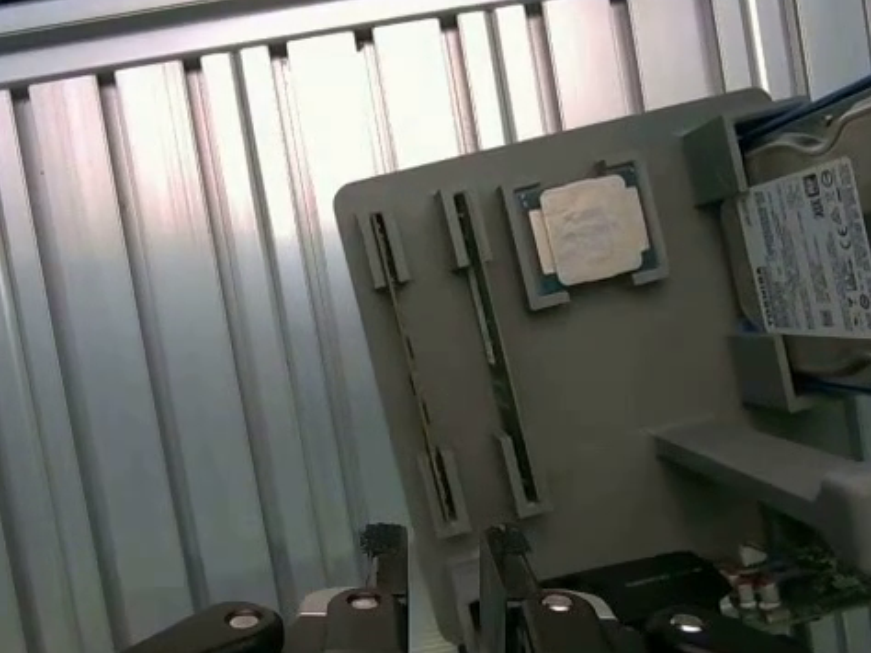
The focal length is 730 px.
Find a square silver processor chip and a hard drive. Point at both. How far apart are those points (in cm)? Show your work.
Square silver processor chip: pixel (592, 229), depth: about 31.6 cm
Hard drive: pixel (842, 240), depth: about 24.6 cm
Offset across the image: about 6.8 cm
Depth offset = 31.6 - 24.6 = 7.0 cm
Total distance = sqrt(offset across the image^2 + depth offset^2) = sqrt(6.8^2 + 7.0^2) = 9.8 cm
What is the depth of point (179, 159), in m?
0.333
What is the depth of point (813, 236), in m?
0.261
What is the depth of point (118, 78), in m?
0.332
